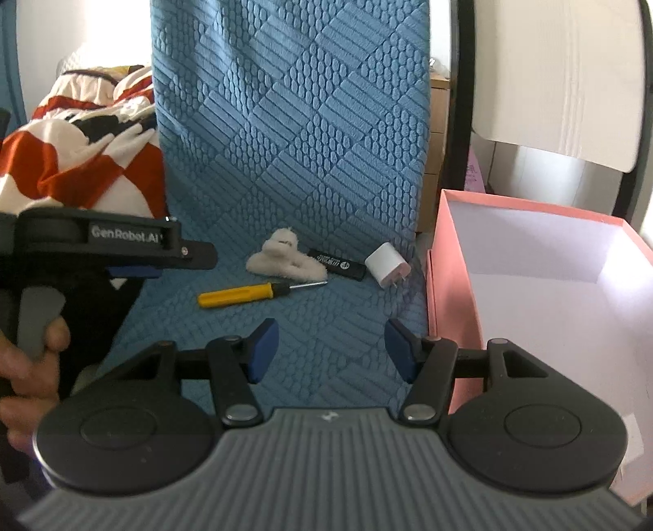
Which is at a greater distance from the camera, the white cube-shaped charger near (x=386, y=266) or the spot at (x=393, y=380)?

the white cube-shaped charger near (x=386, y=266)

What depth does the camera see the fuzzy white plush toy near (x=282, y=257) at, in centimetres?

37.3 cm

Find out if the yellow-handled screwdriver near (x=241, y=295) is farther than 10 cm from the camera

yes

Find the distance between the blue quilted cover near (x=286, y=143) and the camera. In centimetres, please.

34.1 cm

